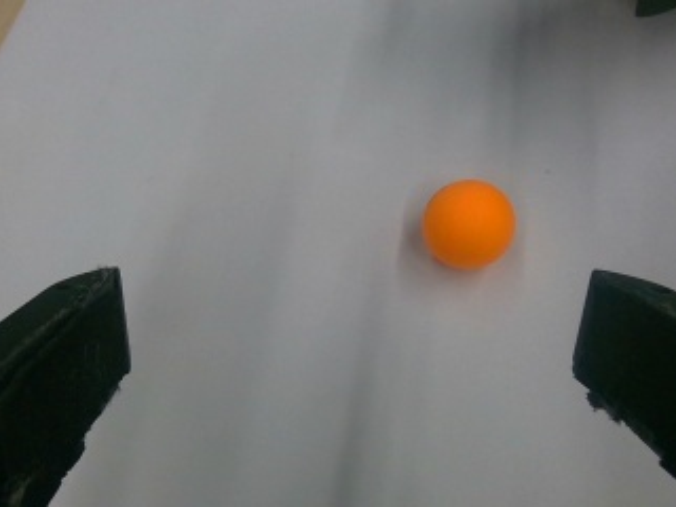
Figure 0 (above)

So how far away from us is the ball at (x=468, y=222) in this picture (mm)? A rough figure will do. 195
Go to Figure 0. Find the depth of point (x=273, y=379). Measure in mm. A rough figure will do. 218
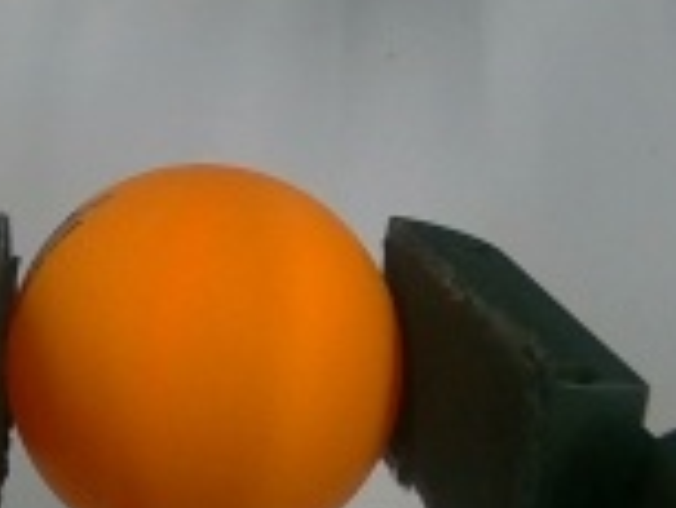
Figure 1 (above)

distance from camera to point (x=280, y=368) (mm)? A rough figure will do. 76
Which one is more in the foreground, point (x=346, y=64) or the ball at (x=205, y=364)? ball at (x=205, y=364)
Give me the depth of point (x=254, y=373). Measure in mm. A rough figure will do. 76
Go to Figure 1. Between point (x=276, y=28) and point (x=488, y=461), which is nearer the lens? point (x=488, y=461)
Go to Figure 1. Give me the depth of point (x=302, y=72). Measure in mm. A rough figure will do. 304
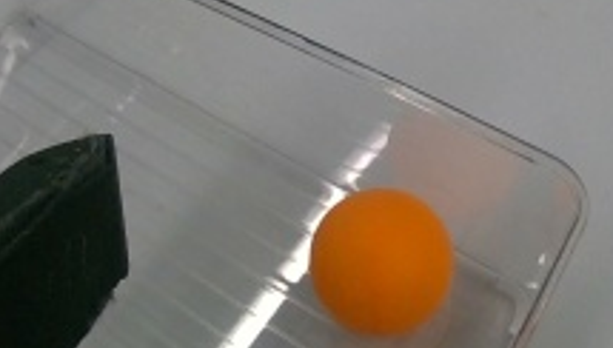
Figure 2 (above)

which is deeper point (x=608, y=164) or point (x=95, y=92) point (x=95, y=92)
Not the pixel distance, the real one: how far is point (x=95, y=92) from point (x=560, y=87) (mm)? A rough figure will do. 185
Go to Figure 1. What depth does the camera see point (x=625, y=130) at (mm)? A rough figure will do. 299
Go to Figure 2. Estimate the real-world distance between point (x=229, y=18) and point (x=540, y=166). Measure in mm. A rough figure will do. 90
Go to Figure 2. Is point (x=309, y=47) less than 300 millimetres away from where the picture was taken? yes
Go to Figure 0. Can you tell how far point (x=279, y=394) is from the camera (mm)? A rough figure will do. 215
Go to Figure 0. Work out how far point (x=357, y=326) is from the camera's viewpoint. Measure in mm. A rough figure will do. 223
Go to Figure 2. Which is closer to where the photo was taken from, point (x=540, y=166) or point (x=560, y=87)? point (x=540, y=166)
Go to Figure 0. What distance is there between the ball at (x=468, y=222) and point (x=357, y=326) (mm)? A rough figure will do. 71
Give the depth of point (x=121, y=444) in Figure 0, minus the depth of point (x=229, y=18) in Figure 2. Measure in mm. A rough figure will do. 48
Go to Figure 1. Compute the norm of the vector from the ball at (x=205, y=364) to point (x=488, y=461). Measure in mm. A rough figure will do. 22
